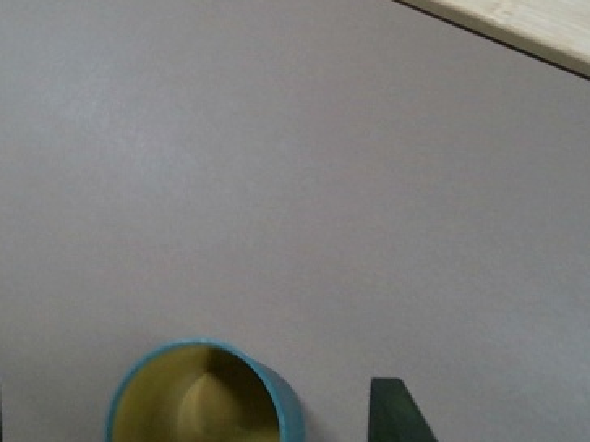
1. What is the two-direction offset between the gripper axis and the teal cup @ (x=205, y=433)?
left by 0.1 inches, down by 4.1 inches
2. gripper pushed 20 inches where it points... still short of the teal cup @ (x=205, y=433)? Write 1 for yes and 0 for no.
0
